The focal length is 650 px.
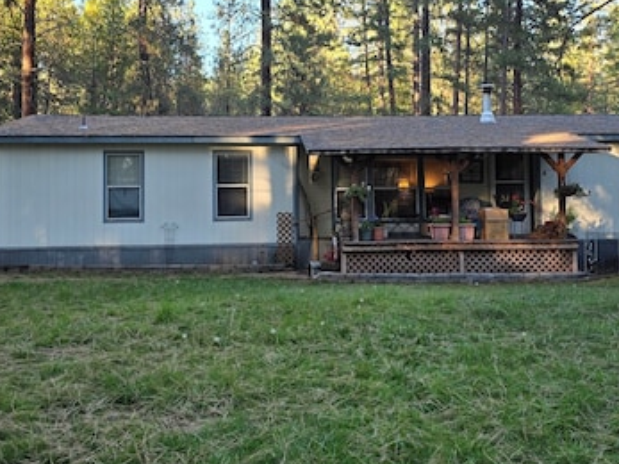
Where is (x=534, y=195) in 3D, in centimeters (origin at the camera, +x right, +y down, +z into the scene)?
(436, -72, 1244)

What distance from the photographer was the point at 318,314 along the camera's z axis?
21.7 feet

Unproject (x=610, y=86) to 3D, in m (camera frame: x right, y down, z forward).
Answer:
(17.47, -8.41, 36.41)

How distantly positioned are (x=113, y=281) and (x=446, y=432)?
310 inches

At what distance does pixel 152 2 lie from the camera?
18.3 m

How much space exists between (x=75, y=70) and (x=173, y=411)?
27491 millimetres

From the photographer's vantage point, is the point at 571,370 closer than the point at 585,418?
No

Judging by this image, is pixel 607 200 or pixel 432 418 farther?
pixel 607 200

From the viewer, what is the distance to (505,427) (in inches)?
135

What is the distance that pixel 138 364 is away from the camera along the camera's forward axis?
4.82 metres

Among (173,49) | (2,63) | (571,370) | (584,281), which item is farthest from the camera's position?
(2,63)

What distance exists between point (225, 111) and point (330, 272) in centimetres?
2051

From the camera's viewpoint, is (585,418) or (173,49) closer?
(585,418)

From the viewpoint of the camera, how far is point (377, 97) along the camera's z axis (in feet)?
93.2

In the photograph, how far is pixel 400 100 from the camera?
2871 cm

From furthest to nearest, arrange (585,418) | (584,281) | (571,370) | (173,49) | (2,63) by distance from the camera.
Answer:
(2,63) → (173,49) → (584,281) → (571,370) → (585,418)

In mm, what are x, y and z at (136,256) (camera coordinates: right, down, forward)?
(-3144, 412, 12113)

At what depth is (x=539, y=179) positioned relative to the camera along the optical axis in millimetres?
12328

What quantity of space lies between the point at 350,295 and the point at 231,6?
14.3m

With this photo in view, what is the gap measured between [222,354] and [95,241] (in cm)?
768

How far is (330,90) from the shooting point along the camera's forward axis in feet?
85.6

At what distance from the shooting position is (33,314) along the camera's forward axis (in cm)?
698

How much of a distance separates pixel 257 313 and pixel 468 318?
2.11 m
